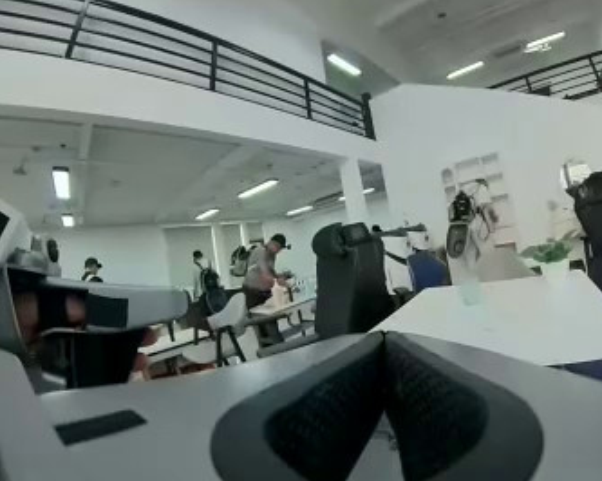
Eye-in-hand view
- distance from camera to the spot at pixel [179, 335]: 2.387 m
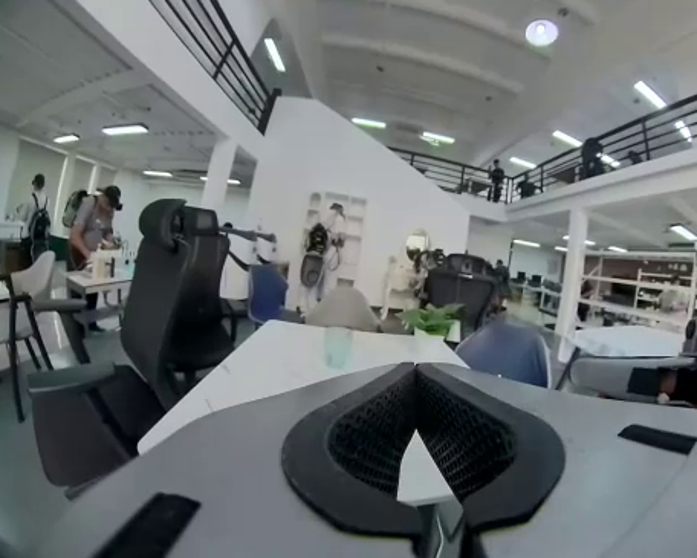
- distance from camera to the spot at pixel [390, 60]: 4.266 m
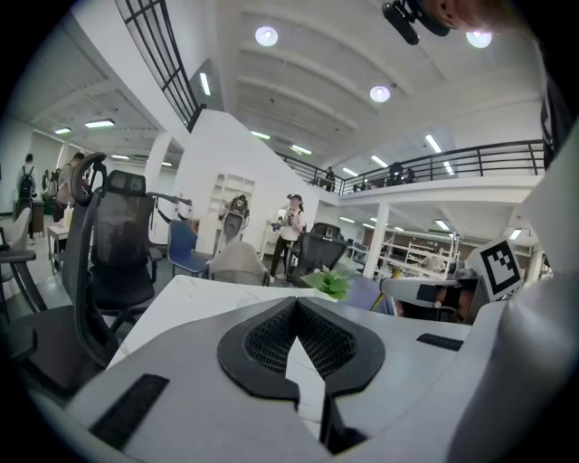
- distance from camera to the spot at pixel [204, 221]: 2.633 m
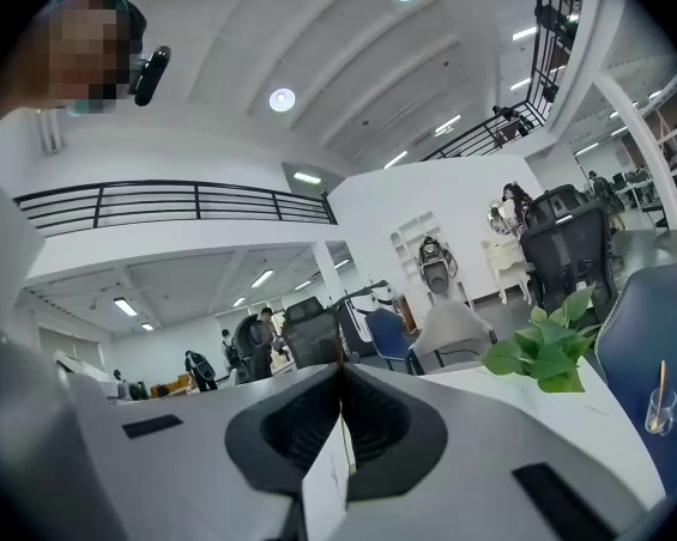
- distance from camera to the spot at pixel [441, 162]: 2.727 m
